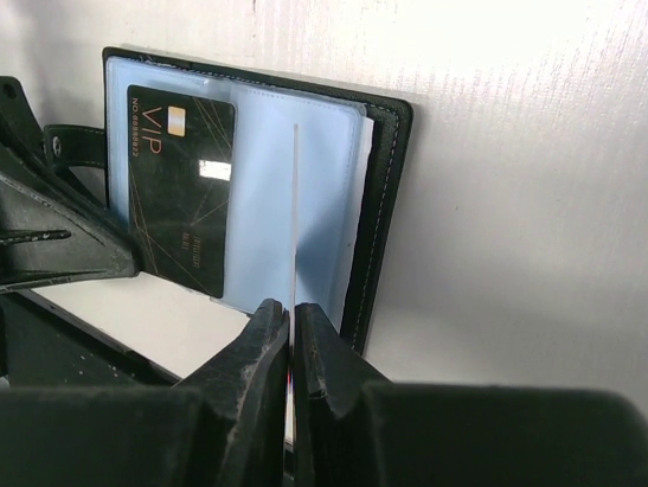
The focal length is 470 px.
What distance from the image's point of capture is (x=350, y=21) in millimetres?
159

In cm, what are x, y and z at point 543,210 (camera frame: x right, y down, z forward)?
(6.5, -1.0, 14.1)

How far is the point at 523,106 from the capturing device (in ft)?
0.45

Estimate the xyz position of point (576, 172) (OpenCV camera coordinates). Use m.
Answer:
(0.071, -0.020, 0.134)

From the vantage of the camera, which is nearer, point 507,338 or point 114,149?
point 507,338

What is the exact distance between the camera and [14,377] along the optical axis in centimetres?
37.4

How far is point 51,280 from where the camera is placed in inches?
8.71

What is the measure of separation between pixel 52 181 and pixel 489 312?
200 millimetres

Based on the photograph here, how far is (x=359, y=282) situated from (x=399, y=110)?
6.1cm

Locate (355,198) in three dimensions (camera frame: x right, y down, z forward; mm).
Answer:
(11, -16, 164)

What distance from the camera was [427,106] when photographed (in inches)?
5.97

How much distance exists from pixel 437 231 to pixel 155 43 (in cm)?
15.2

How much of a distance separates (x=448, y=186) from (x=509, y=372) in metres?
0.07

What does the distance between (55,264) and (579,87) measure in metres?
0.23

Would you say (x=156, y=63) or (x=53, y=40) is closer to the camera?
(x=156, y=63)

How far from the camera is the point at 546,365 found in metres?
0.15

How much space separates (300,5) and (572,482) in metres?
0.17

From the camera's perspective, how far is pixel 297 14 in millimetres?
168

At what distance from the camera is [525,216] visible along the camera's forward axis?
0.14m

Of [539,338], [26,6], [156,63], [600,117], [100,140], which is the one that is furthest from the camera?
[26,6]

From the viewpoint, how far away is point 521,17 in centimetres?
13.3

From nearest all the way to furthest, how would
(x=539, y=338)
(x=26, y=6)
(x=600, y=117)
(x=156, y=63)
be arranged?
(x=600, y=117), (x=539, y=338), (x=156, y=63), (x=26, y=6)

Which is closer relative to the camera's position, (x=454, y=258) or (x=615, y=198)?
(x=615, y=198)
